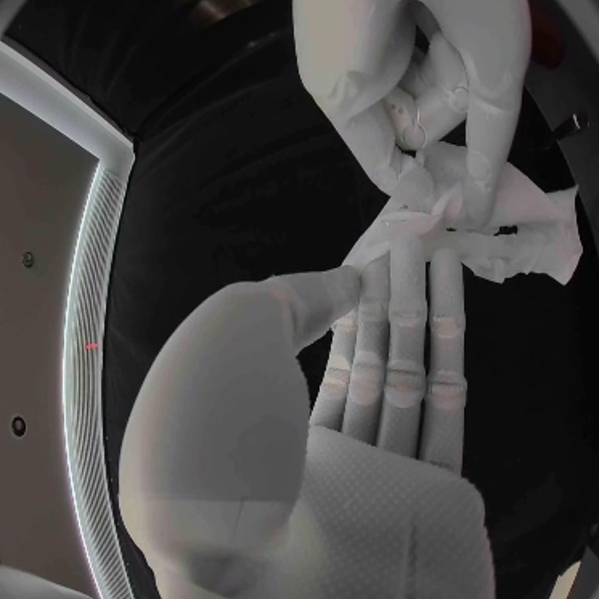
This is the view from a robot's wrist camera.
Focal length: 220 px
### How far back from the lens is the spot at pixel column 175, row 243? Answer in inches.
30.2 in

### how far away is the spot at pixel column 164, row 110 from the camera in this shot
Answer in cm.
93.3 cm

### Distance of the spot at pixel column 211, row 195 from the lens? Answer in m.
0.732 m

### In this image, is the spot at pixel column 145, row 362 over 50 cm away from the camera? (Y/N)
Y

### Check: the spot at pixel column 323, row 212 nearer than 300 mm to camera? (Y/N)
N

